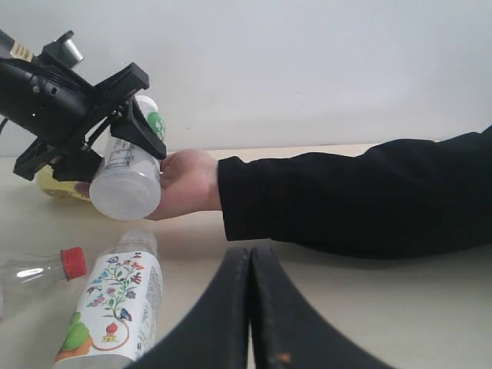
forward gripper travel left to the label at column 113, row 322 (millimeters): 120
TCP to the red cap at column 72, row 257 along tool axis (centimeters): 23.7
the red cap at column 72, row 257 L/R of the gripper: left
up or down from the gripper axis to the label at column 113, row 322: down
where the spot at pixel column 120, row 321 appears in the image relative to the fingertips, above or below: below
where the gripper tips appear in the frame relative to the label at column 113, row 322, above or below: above
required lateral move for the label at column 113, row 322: left
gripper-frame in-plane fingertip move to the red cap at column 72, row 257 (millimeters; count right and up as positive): -176, -148
